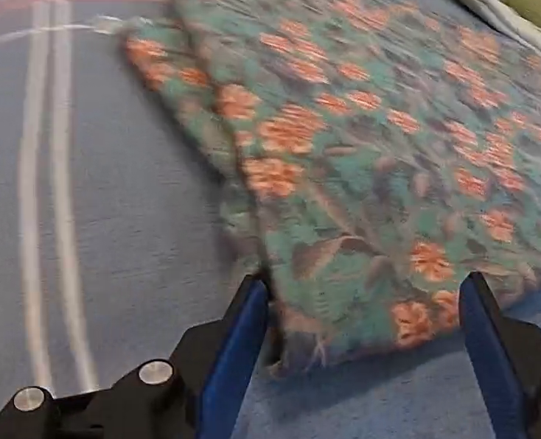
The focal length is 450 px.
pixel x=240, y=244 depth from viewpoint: 0.152 m
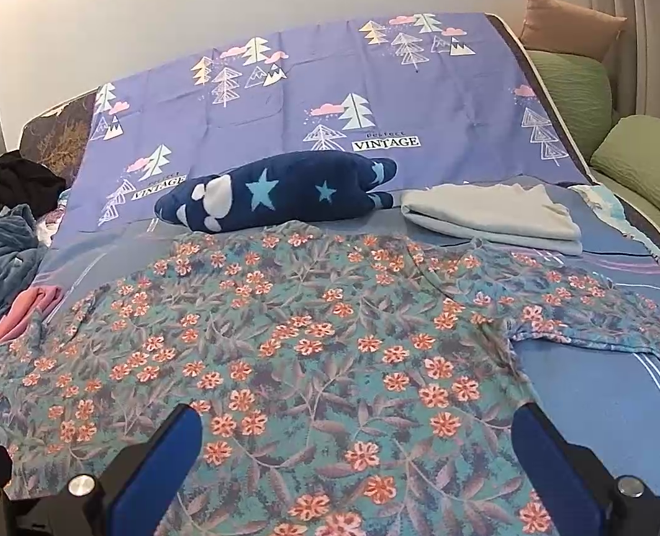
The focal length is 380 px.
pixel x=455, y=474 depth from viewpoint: 0.170 m
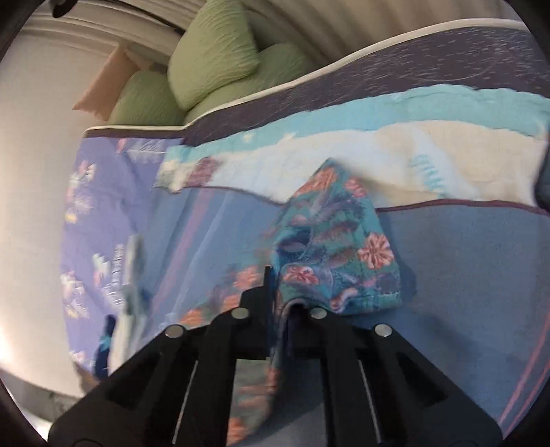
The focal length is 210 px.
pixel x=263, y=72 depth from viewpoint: 0.458 m
